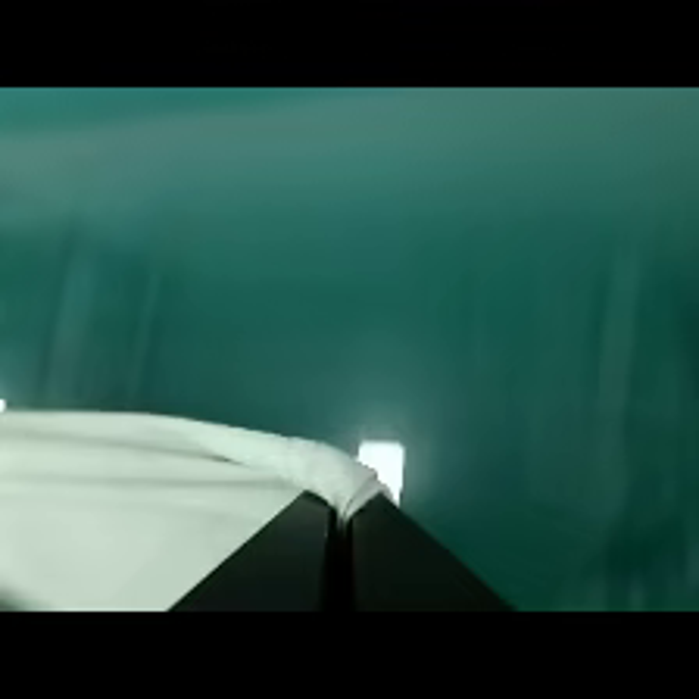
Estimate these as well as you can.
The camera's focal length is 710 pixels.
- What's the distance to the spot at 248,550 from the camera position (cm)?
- Estimated at 12.4 cm.
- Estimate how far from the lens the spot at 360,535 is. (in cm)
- 13.6 cm or so.
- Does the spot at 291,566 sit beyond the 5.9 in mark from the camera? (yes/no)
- No
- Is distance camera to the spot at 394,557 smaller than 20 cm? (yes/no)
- Yes
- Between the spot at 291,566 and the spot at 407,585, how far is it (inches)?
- My estimate is 0.7 in.
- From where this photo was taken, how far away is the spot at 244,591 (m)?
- The camera is 0.109 m from the spot at 244,591.
